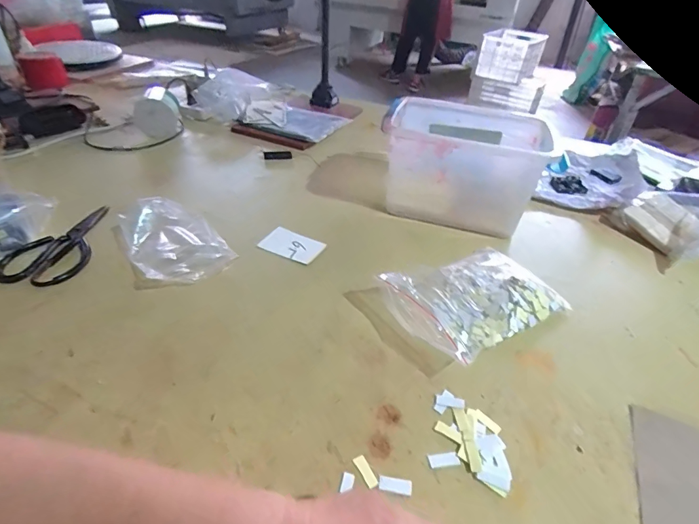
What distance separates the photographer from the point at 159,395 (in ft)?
1.28

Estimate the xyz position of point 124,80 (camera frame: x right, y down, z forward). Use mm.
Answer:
(-678, -547, 1195)

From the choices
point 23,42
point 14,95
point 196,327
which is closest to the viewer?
point 196,327

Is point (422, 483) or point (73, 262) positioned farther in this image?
point (73, 262)

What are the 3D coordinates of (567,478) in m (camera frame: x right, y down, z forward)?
(0.200, 0.199, 0.365)

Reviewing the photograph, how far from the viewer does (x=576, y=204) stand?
75.4cm

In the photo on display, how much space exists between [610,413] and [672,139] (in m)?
2.31

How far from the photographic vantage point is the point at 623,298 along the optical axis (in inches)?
22.53

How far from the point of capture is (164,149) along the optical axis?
0.86 m

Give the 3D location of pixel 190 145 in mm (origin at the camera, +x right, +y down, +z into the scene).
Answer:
(-364, -266, 908)

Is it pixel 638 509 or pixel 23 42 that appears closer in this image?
pixel 638 509

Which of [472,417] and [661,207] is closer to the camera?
[472,417]

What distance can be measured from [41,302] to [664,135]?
2.72m

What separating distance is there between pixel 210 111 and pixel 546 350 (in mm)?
967

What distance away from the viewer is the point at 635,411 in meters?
0.42

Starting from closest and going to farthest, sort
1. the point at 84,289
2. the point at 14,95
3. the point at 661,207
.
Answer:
the point at 84,289
the point at 661,207
the point at 14,95

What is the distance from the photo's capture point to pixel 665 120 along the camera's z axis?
2080 mm

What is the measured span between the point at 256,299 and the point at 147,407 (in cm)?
17.1

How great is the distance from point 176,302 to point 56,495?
0.937 feet

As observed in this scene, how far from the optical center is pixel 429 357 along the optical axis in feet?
1.53

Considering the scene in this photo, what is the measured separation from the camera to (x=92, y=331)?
444 millimetres

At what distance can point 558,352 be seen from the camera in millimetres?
480
